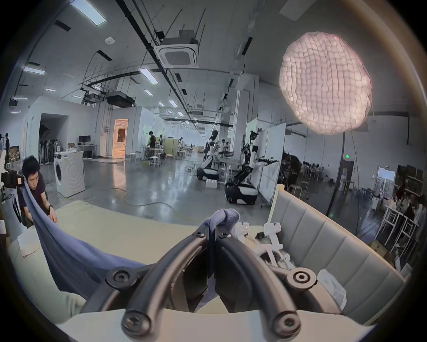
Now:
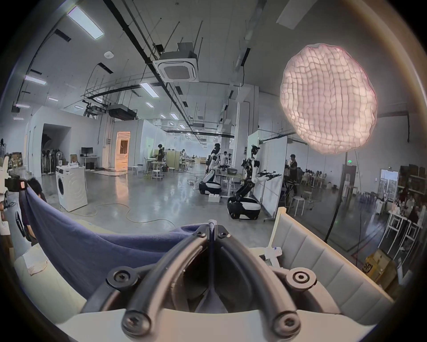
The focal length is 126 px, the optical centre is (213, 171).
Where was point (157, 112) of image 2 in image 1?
[155, 100]
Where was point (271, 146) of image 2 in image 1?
[270, 134]
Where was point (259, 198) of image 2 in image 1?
[256, 185]
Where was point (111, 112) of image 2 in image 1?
[109, 99]
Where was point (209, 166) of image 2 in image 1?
[206, 153]
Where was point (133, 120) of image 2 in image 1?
[132, 107]
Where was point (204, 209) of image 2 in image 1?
[202, 194]
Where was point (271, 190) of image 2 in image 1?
[268, 177]
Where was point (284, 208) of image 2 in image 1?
[282, 185]
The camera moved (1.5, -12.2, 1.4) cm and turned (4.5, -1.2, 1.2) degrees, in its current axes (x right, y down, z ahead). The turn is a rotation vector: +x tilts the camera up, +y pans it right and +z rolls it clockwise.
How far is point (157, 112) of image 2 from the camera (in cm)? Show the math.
Same point in image 1: (155, 100)
Lens distortion: too large to triangulate
Depth by eye ≈ 647.1 cm
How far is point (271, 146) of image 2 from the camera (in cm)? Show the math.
Same point in image 1: (270, 134)
Lens distortion: too large to triangulate
Depth by eye ≈ 293.6 cm
